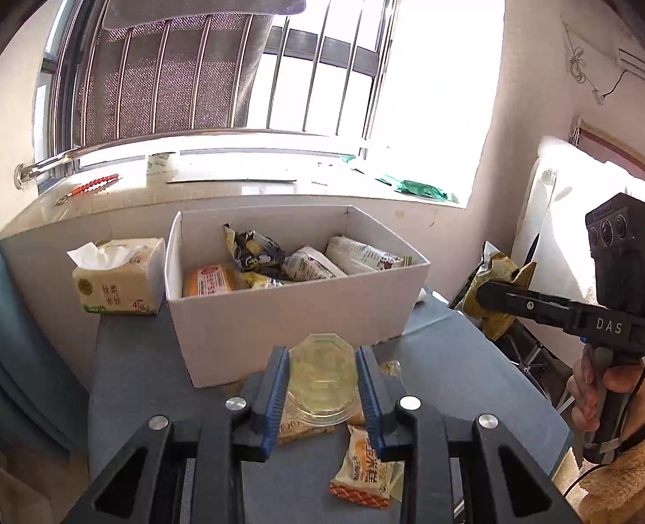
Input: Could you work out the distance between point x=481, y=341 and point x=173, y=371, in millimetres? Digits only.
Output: 454
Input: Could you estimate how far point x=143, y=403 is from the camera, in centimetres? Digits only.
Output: 20
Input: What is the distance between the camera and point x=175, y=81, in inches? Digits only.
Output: 23
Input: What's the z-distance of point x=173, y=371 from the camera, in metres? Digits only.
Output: 0.25
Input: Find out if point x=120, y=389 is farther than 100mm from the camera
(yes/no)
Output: Yes.
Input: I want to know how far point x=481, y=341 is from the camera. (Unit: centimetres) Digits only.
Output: 37
